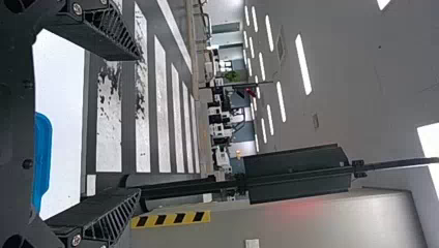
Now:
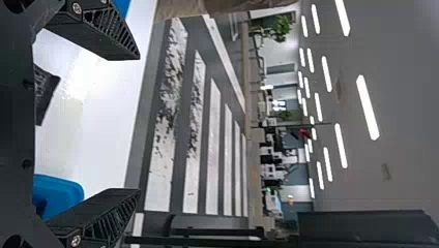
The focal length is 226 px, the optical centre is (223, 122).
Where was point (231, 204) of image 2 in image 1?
[183, 161]
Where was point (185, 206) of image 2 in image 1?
[138, 165]
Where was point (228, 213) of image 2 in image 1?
[181, 170]
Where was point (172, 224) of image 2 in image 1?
[127, 184]
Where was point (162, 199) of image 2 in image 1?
[113, 161]
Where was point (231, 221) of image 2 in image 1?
[184, 178]
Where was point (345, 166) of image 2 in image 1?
[284, 120]
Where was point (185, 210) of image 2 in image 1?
[139, 169]
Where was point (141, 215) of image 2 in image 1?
[93, 176]
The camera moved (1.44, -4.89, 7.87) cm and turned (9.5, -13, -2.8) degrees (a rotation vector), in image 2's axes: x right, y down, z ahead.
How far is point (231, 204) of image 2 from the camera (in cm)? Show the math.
Match in image 1: (183, 161)
Lens distortion: small
Without the rotation = (183, 161) rotated by (-9.5, 13, 2.8) degrees = (231, 199)
Parallax in y = 199 - 204 = -5 px, too small to triangulate
Estimated depth ≈ 453.2 cm
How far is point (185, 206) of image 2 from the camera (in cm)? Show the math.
Match in image 1: (138, 165)
Lens distortion: small
Without the rotation = (138, 165) rotated by (-9.5, 13, 2.8) degrees = (188, 199)
Parallax in y = 199 - 206 = -7 px, too small to triangulate
Estimated depth ≈ 254.0 cm
